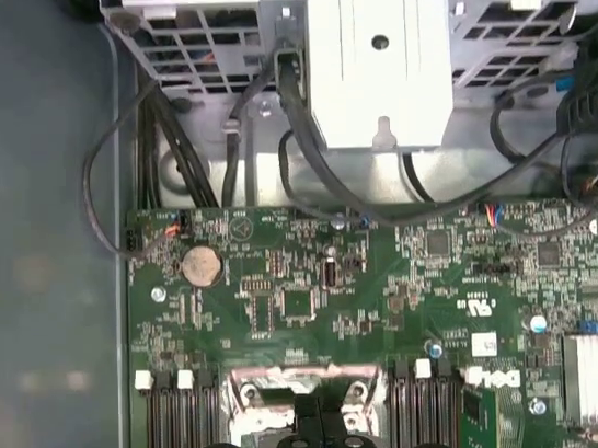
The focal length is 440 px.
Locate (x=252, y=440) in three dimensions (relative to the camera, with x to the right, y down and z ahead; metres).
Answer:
(-0.024, 0.110, 0.214)

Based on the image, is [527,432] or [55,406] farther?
[527,432]

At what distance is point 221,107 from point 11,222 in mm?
139

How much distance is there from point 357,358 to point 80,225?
14.6cm

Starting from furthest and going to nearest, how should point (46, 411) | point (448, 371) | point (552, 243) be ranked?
point (552, 243) > point (448, 371) > point (46, 411)

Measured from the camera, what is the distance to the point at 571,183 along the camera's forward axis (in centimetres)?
23.0

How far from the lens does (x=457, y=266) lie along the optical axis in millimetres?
226

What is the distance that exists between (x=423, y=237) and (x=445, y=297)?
1.31 inches

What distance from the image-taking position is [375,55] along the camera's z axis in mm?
150

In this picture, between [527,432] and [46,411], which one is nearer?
[46,411]

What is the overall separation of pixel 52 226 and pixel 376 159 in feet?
0.536

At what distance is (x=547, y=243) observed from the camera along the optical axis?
0.747 feet

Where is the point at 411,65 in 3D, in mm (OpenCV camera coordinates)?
(38, -54, 150)

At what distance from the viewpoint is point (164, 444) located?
0.215m

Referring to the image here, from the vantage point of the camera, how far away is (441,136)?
0.488 feet

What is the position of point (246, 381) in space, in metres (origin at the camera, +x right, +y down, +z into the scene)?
(-0.027, 0.081, 0.219)

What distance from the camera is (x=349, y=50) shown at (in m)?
0.150

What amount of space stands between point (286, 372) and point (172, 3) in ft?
0.564

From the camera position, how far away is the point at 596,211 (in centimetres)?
21.6

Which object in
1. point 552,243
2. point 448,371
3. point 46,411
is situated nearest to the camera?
point 46,411

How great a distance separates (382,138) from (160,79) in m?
0.125

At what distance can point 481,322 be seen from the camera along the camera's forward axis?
224mm

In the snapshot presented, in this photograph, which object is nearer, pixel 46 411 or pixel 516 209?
pixel 46 411
